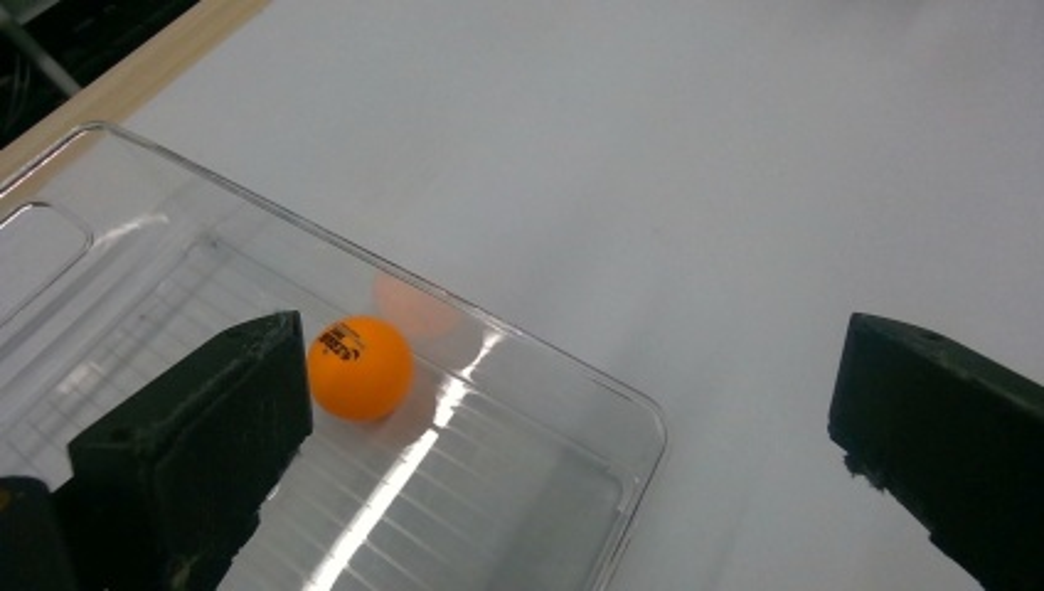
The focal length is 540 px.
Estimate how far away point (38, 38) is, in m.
1.466
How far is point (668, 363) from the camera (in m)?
0.226
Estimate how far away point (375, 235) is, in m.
0.275
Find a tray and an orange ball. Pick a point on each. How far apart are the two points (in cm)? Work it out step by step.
Tray: pixel (473, 493), depth ≈ 20.7 cm
Orange ball: pixel (360, 360), depth ≈ 19.6 cm
Difference in the image plane ≈ 6.7 cm
Depth difference = 20.7 - 19.6 = 1.1 cm
Straight-line distance = √(difference in the image plane² + depth difference²) = √(6.7² + 1.1²) = 6.8 cm
